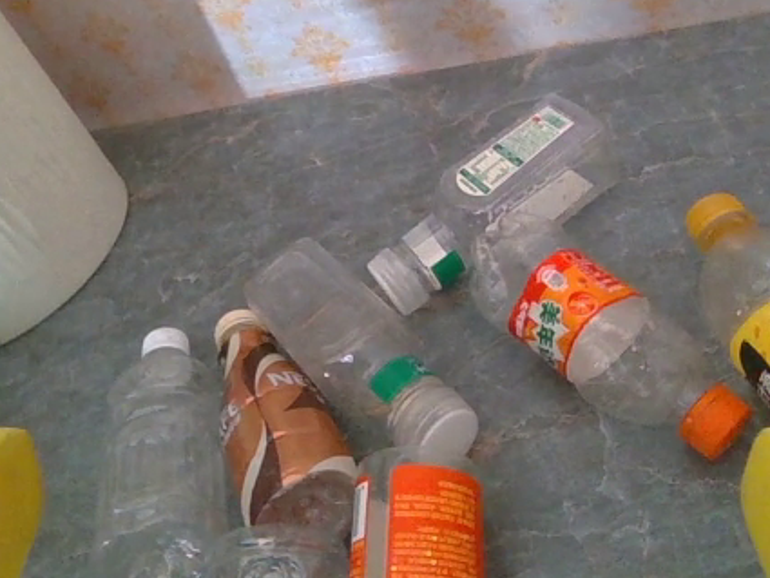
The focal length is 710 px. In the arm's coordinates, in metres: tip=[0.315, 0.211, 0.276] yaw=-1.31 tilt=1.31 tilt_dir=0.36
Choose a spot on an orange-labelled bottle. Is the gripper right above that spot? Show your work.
Orange-labelled bottle: pixel (419, 555)
Where the gripper would land: below the image
Offset right in the image ≈ -0.065 m
Offset up in the image ≈ 0.067 m
Image right, in the arm's axes = (cos(yaw), sin(yaw)) = (cos(-1.31), sin(-1.31)) = (0.258, -0.966)
Image up, in the arm's axes = (-sin(yaw), cos(yaw)) = (0.966, 0.258)
Move = offset right × image right + offset up × image up = -0.065 × (0.258, -0.966) + 0.067 × (0.966, 0.258) = (0.048, 0.080) m
New position = tip + move = (0.315, 0.211) + (0.048, 0.080) = (0.363, 0.291) m
Length of the move = √(0.048² + 0.080²) = 0.093 m
Lined up (within 0.02 m)? 0.093 ≥ 0.02, so no
